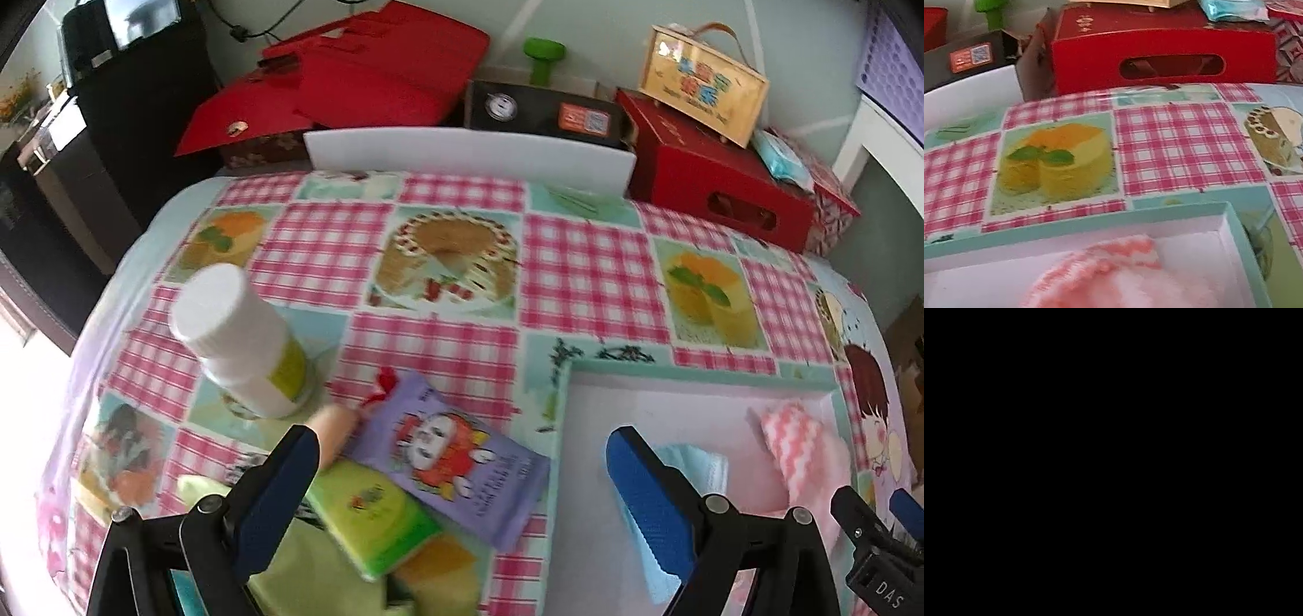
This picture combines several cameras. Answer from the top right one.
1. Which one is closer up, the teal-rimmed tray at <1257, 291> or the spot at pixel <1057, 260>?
teal-rimmed tray at <1257, 291>
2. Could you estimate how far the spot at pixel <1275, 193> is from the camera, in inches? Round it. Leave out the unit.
10
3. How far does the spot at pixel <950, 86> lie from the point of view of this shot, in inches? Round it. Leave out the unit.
16
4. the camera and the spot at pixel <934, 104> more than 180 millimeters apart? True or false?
true
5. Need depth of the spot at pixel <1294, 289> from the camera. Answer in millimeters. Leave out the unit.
182
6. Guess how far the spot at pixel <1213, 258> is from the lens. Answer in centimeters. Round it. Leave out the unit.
20
